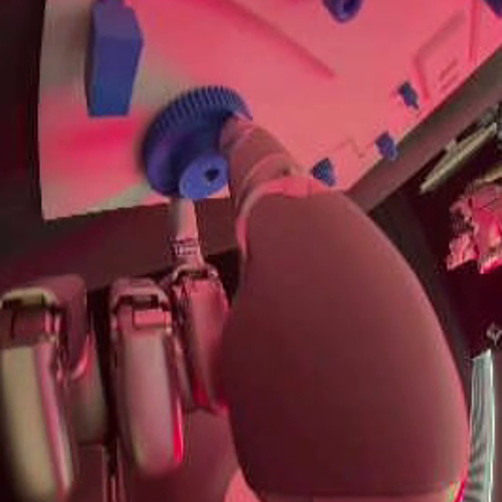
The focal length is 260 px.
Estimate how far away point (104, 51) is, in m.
0.05
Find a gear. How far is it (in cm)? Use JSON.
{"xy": [193, 140], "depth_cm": 11.0}
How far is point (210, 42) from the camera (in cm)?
8.4
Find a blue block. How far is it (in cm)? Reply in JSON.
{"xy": [114, 53], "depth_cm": 4.9}
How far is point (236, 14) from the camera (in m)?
0.08
